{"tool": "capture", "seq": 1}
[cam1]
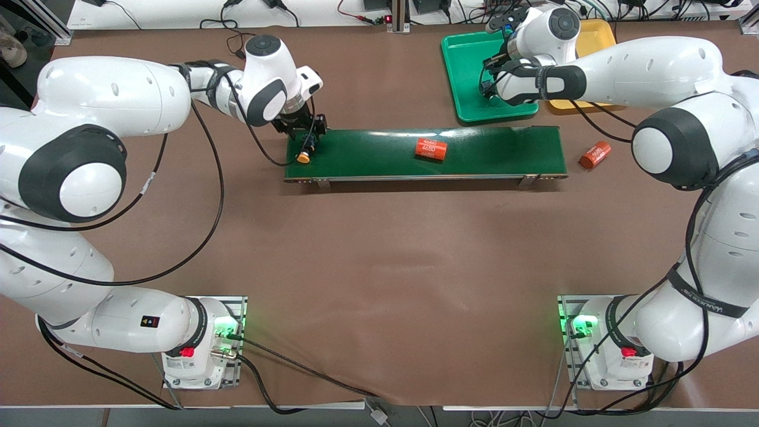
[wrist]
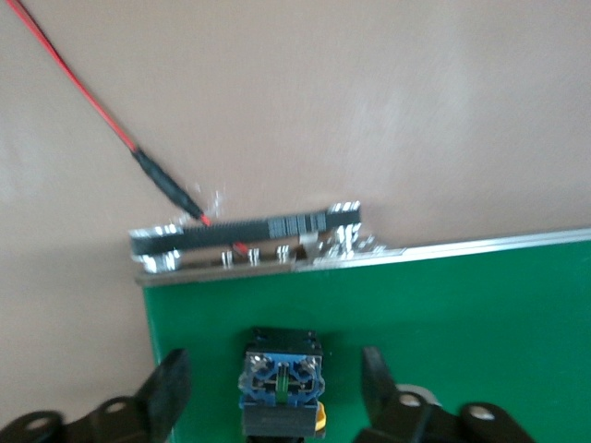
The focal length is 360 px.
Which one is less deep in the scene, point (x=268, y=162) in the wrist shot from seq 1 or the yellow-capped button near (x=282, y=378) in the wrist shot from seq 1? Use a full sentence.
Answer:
Of point (x=268, y=162) in the wrist shot from seq 1 and the yellow-capped button near (x=282, y=378) in the wrist shot from seq 1, nearest the camera position is the yellow-capped button near (x=282, y=378) in the wrist shot from seq 1.
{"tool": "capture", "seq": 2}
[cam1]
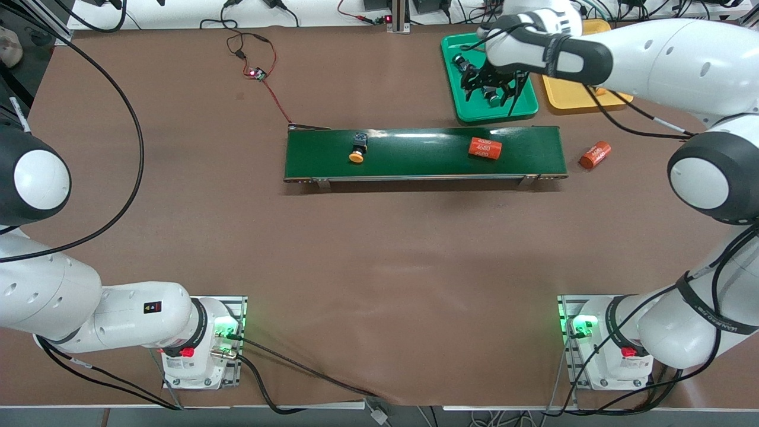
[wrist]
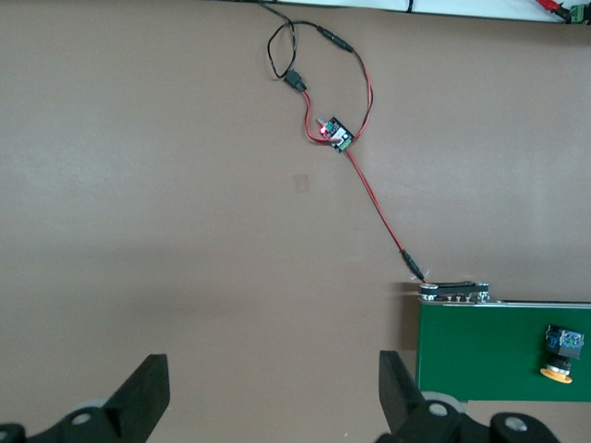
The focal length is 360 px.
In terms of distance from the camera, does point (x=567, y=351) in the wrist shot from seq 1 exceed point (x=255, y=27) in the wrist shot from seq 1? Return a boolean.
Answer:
False
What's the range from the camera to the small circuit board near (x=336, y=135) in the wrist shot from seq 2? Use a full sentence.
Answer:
The depth of the small circuit board near (x=336, y=135) in the wrist shot from seq 2 is 574 mm.
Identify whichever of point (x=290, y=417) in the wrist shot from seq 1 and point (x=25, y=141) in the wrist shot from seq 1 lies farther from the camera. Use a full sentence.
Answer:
For point (x=290, y=417) in the wrist shot from seq 1 versus point (x=25, y=141) in the wrist shot from seq 1, the deeper object is point (x=25, y=141) in the wrist shot from seq 1.
